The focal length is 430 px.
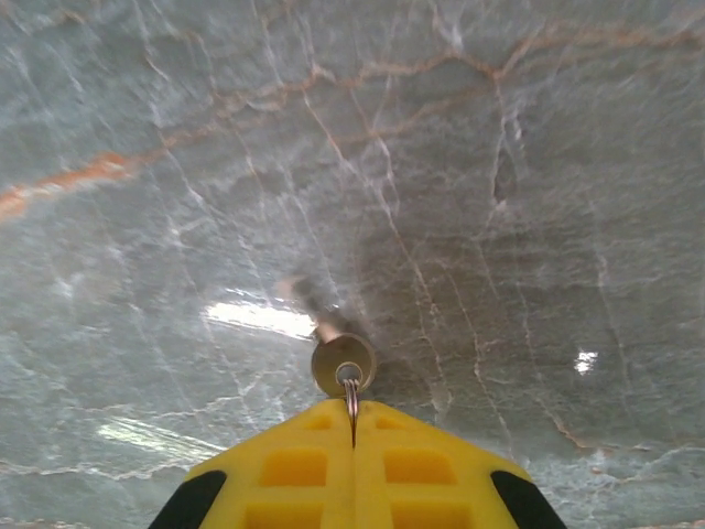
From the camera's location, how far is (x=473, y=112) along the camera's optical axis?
7.8 cm

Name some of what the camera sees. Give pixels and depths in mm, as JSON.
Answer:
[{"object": "key", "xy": [343, 363], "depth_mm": 98}]

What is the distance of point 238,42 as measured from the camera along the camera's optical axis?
0.08 m

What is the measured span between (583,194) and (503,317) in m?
0.03

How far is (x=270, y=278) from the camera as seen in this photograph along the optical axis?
0.322ft

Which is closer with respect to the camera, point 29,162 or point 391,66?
point 391,66

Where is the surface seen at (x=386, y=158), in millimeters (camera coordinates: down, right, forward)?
(-20, 6, 84)

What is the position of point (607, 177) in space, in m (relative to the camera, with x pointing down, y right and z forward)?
(-0.015, 0.045, 0.076)

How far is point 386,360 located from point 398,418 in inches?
0.68

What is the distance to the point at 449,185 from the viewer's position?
0.272 feet

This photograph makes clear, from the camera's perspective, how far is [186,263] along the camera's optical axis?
10.2 cm

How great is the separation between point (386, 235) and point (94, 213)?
0.07 m

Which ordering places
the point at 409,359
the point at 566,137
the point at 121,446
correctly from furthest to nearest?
the point at 121,446 > the point at 409,359 > the point at 566,137

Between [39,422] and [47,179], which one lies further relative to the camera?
[39,422]

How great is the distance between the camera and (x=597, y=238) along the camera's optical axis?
7.9 centimetres

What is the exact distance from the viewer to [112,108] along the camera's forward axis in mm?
95

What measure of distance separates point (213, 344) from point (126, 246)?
32 mm

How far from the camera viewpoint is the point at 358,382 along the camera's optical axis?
99 mm
